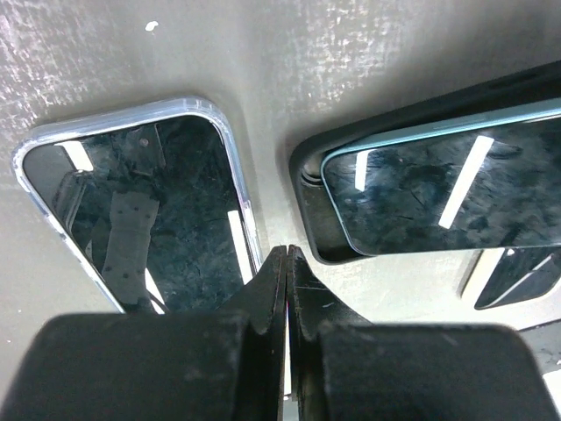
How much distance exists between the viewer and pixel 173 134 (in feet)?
0.390

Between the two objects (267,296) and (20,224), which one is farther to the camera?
(20,224)

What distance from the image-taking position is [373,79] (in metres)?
0.136

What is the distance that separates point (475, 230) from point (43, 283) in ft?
0.662

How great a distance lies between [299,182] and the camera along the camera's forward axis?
0.150 m

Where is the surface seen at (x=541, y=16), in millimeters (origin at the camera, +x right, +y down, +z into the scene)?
(103, -78, 136)

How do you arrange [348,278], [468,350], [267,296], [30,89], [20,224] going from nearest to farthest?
[468,350], [267,296], [30,89], [20,224], [348,278]

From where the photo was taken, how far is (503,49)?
14.2cm

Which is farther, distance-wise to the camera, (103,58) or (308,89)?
(308,89)

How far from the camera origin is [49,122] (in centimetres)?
11.8

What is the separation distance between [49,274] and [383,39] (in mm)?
176

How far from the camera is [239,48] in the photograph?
0.118 meters

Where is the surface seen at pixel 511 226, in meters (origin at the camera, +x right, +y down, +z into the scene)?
(0.100, 0.007, 0.150)

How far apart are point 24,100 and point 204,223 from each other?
7.5cm

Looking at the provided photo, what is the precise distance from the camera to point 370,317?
0.809 feet

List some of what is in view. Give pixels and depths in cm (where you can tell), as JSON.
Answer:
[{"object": "white-edged phone", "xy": [517, 276], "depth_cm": 23.7}, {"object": "teal phone", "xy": [447, 189], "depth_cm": 14.1}, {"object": "clear case", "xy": [145, 210]}, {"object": "black case", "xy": [307, 206], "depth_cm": 15.9}]

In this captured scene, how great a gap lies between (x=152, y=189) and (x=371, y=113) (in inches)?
3.73

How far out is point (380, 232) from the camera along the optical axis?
161mm
